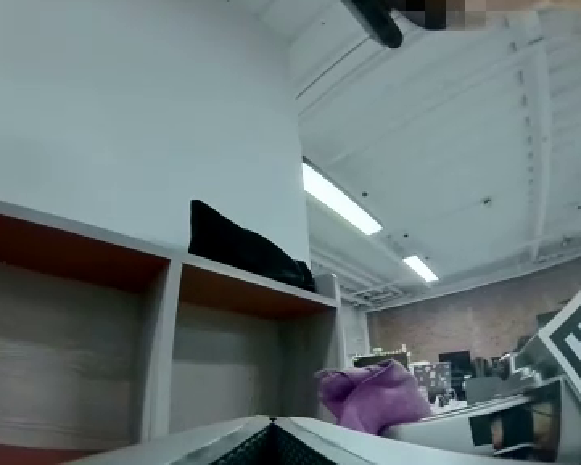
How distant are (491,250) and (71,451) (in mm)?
5003

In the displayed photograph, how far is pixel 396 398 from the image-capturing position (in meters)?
0.149

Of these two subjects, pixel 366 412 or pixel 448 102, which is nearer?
pixel 366 412

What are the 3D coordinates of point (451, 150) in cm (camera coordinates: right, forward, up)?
(146.0, 207.8, 81.0)

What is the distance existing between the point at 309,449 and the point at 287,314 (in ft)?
1.083

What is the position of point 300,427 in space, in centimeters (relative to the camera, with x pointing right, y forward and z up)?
(0.5, 7.9, -7.9)

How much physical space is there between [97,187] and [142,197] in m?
0.070

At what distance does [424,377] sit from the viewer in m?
1.864

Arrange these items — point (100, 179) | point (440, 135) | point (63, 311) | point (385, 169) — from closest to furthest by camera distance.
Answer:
point (63, 311)
point (100, 179)
point (440, 135)
point (385, 169)

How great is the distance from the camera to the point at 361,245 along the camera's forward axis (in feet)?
11.392

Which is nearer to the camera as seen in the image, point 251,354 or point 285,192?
point 251,354

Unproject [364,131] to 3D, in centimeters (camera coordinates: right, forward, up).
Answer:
(59.8, 197.6, 83.9)

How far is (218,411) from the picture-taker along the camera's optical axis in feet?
0.906

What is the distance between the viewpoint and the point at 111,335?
23.4cm

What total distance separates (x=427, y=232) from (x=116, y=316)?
3.637m

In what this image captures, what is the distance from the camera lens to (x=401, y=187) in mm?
2520

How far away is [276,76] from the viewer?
99.8cm

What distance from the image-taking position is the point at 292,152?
772 millimetres

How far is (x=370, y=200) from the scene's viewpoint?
106.09 inches

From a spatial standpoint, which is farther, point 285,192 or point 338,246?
point 338,246

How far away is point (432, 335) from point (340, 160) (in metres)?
4.046

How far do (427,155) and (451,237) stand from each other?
1743 millimetres

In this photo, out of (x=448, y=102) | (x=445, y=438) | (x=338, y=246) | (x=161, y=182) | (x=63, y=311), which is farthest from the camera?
(x=338, y=246)
